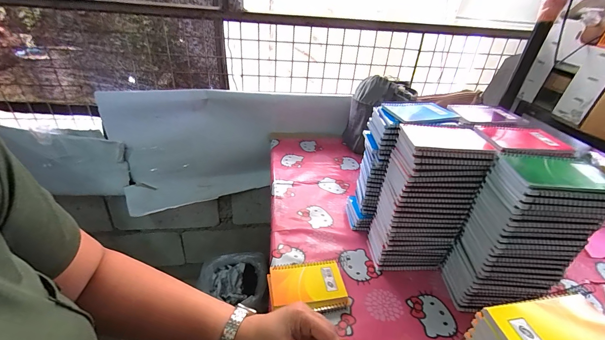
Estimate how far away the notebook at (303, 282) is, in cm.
53.5
